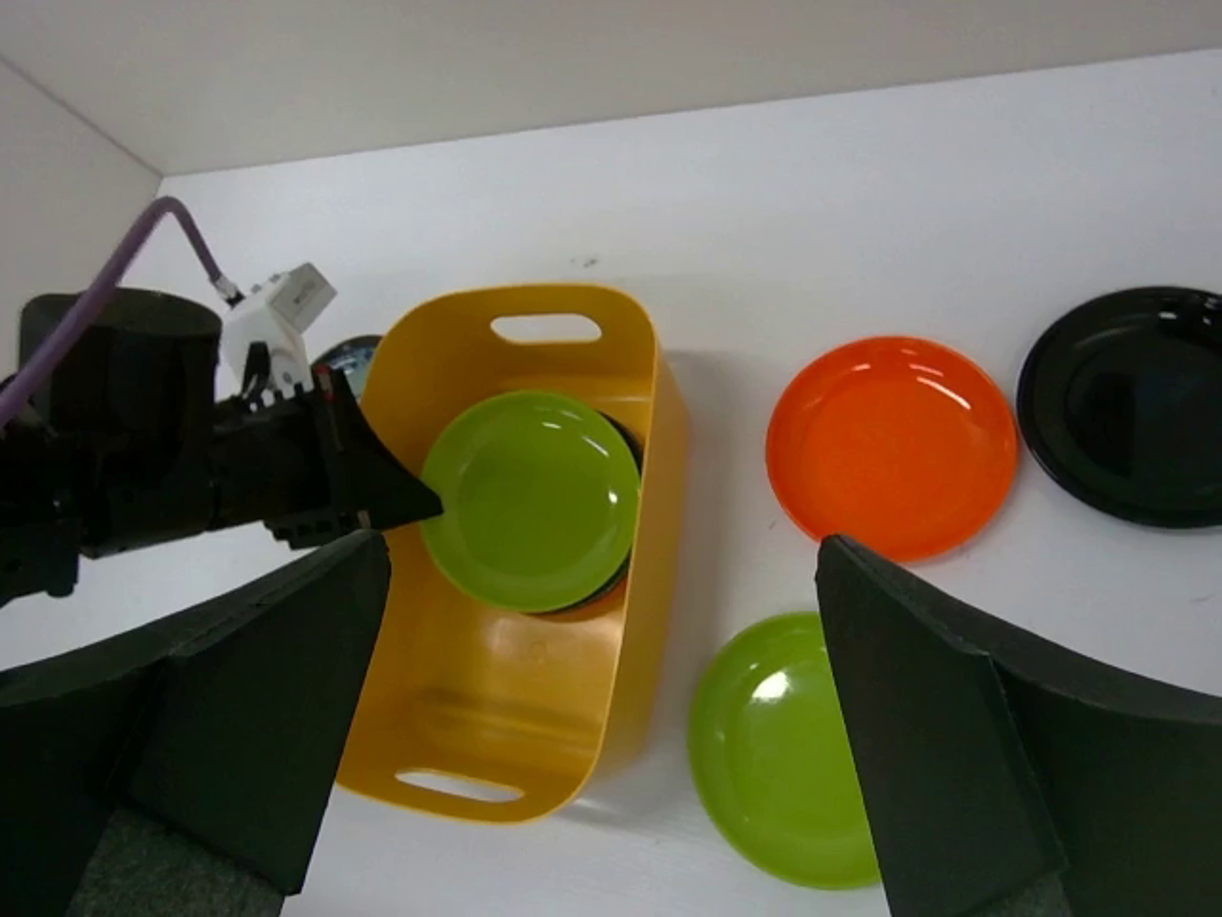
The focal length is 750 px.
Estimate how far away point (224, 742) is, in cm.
9.1
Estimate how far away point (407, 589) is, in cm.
53.6
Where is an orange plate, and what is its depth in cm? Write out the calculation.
Position in the image: (892, 440)
Endpoints: (775, 412), (1013, 479)
Size in pixels = √((1013 - 775)² + (479 - 412)²) = 247 px
True size ≈ 15.0 cm
Depth = focal length · true size / size in pixels = 750 · 15.0 / 247 = 45.5 cm
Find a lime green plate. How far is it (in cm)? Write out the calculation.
Position in the image: (531, 472)
Endpoints: (531, 392), (531, 612)
Size in pixels = 612 - 392 = 220 px
True size ≈ 15.2 cm
Depth = focal length · true size / size in pixels = 750 · 15.2 / 220 = 51.8 cm
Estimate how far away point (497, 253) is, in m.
0.653
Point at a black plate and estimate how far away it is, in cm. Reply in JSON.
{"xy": [1121, 381], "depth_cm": 44.5}
